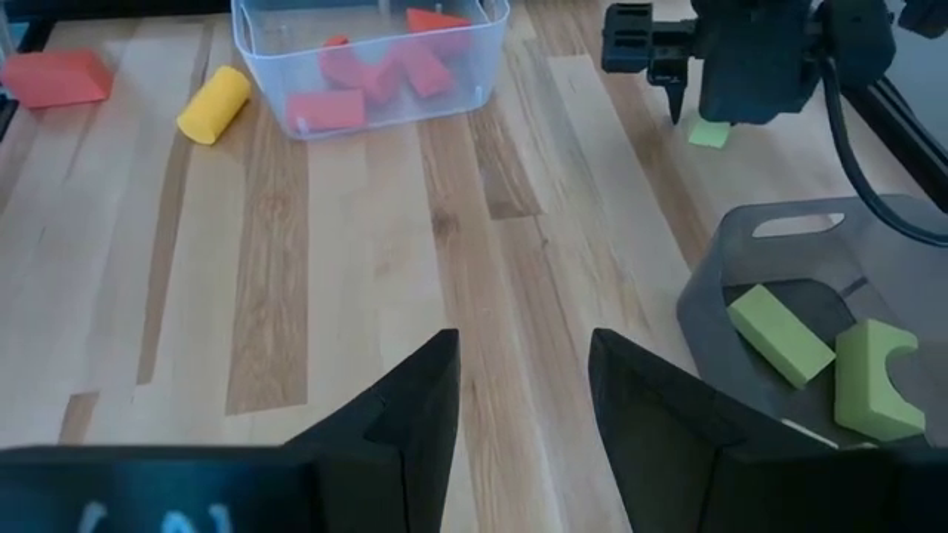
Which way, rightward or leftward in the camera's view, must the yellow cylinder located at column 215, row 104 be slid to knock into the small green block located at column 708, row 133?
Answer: rightward
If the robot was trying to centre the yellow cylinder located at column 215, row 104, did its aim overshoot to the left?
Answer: no
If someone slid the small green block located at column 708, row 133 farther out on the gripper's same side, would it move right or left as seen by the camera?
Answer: right
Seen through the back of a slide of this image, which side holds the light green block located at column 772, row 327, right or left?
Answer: left
